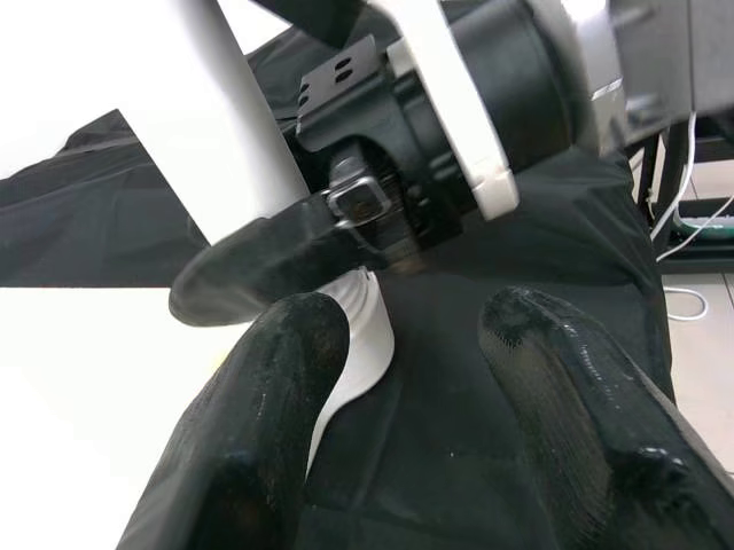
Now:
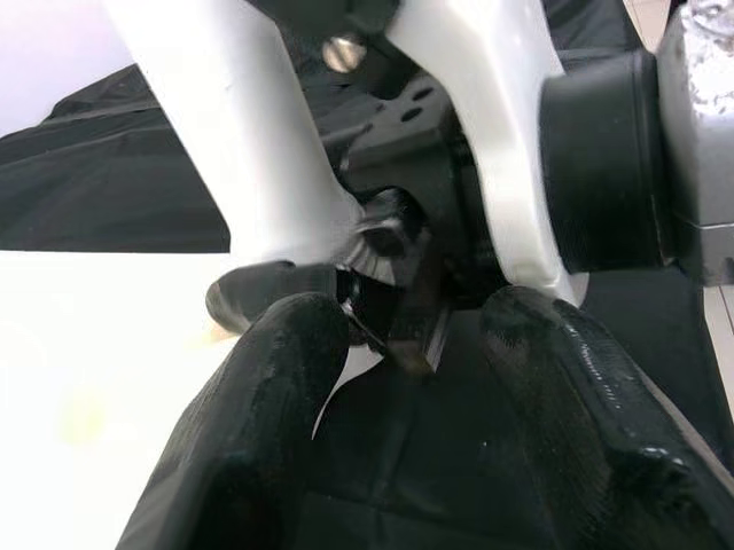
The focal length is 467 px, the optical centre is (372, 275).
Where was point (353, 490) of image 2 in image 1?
[336, 499]
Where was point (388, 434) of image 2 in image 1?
[368, 447]
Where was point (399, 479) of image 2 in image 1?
[377, 488]
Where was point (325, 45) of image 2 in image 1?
moved
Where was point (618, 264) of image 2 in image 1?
moved
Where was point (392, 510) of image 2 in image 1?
[370, 516]
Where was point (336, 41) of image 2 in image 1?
moved
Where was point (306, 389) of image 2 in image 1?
on the gripper
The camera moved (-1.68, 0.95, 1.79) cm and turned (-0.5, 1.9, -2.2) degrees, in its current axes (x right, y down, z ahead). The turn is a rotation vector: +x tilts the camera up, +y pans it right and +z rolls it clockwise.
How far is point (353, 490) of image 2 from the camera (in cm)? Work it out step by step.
Match in image 1: (336, 499)
Lens distortion: small
Without the rotation = (336, 499) rotated by (0.5, -1.9, 2.2) degrees = (312, 493)
Parallax in x = 312 − 353 = -41 px
Pixels from centre = 312 − 372 = -60 px
Depth = (focal length × move right − pixels from centre × move ahead) / parallax = (467 × (-1.68) − (-60) × 1.79) / (-41) = (-784.56 − (-107.4)) / (-41) = -677.16 / (-41) = 16.5 cm
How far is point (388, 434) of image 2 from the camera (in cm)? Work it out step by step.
Match in image 1: (368, 447)
Lens distortion: small
Without the rotation = (368, 447) rotated by (0.5, -1.9, 2.2) degrees = (346, 442)
Parallax in x = 346 − 388 = -42 px
Pixels from centre = 346 − 372 = -26 px
Depth = (focal length × move right − pixels from centre × move ahead) / parallax = (467 × (-1.68) − (-26) × 1.79) / (-42) = (-784.56 − (-46.54)) / (-42) = -738.02 / (-42) = 17.6 cm
